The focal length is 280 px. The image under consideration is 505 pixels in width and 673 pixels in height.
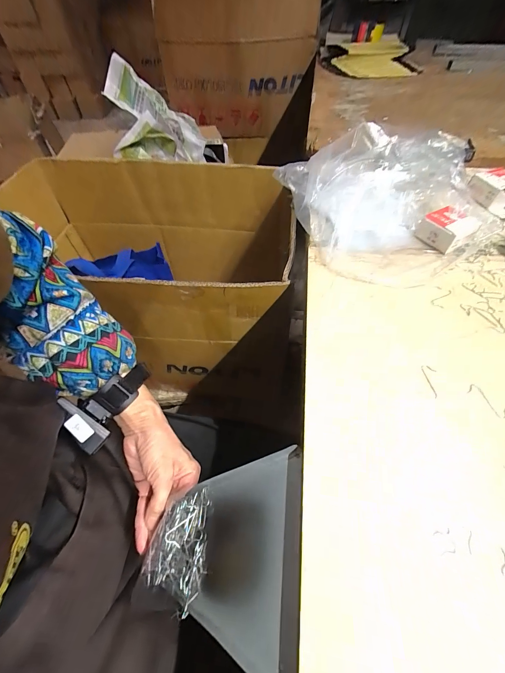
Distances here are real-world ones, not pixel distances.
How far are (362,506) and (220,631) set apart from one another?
0.455 feet

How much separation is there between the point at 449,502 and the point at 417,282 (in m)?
0.24

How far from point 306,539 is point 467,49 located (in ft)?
4.17

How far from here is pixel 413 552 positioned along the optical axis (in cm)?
20.3

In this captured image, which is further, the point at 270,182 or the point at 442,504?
the point at 270,182

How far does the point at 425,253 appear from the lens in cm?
37.9

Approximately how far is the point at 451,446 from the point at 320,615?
0.16 m

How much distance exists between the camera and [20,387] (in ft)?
0.73

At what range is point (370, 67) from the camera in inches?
30.14

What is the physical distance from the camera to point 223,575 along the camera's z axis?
23.5 centimetres

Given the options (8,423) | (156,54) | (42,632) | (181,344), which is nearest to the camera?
(8,423)

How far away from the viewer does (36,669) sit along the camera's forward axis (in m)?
0.24

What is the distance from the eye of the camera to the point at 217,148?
27.61 inches

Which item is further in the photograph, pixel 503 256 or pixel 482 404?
pixel 503 256

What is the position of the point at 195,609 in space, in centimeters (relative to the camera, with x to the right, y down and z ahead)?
(-4.5, 21.8, 22.6)

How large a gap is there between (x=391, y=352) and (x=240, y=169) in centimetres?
49.5

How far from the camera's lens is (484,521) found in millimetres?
208

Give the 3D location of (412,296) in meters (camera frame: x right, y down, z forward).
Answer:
(0.190, -0.047, 0.336)

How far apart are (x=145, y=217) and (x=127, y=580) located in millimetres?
714

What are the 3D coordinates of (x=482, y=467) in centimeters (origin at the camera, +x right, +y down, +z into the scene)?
(18.5, 10.6, 22.9)

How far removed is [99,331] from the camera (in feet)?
1.00

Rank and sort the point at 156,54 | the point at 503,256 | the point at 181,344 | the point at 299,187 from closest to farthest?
the point at 503,256 → the point at 299,187 → the point at 181,344 → the point at 156,54

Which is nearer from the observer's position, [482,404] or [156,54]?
[482,404]
